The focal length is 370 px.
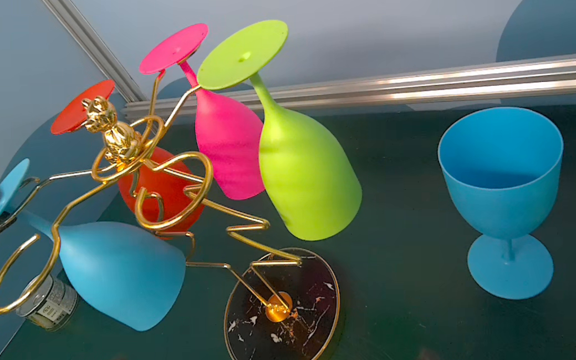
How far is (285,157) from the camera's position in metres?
0.307

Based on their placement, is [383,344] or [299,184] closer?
[299,184]

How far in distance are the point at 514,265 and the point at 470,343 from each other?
0.088 m

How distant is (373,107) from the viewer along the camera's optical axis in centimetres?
61.9

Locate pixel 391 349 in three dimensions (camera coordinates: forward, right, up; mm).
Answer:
(406, 106, -163)

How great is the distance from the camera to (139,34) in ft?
2.433

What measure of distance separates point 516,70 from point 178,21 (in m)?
0.547

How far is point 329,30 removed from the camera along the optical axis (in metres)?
0.566

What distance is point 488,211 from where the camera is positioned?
30.2cm

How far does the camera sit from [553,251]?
0.401 metres

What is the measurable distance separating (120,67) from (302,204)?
28.55 inches

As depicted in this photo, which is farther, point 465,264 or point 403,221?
point 403,221

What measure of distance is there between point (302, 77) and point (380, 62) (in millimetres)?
144

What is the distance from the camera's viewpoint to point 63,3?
748 mm

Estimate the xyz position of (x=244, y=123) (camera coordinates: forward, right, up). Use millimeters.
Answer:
(390, -46, 57)

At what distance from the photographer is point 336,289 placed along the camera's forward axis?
1.480ft

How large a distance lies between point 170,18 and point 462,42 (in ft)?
1.626

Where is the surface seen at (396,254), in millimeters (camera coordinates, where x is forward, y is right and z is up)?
(468, 130, -83)

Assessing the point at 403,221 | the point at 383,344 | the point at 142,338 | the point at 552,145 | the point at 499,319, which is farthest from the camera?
the point at 142,338

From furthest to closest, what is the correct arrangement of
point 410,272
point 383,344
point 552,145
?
point 410,272 > point 383,344 > point 552,145

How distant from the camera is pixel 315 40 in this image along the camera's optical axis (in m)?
0.591

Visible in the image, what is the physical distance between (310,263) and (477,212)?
0.230m

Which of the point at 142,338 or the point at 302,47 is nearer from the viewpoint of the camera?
the point at 142,338
